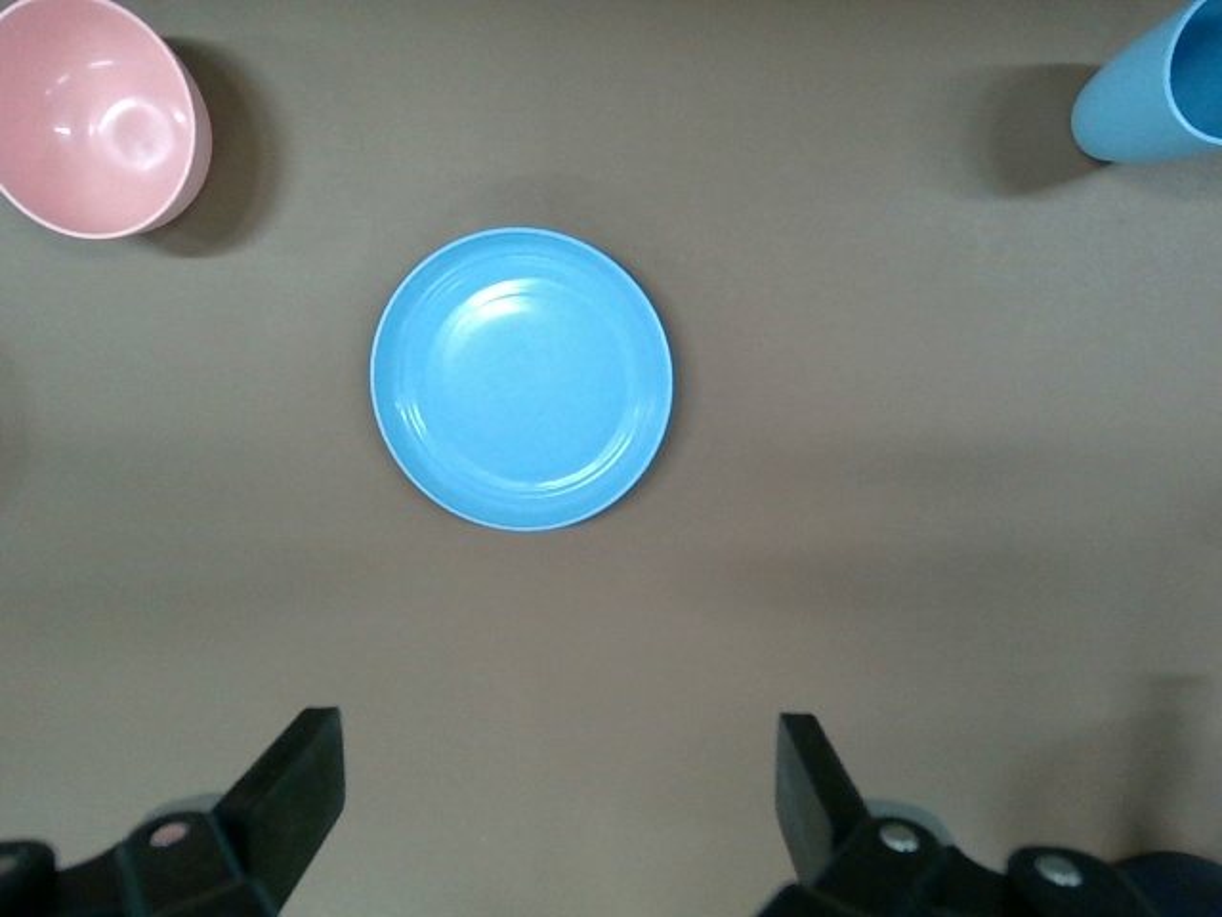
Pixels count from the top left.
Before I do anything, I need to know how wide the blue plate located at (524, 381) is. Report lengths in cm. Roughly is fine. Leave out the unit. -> 20
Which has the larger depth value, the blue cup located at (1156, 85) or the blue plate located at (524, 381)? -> blue plate
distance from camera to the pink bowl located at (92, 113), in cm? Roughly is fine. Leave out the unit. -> 47
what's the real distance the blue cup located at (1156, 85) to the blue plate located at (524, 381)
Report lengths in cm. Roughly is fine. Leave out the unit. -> 39
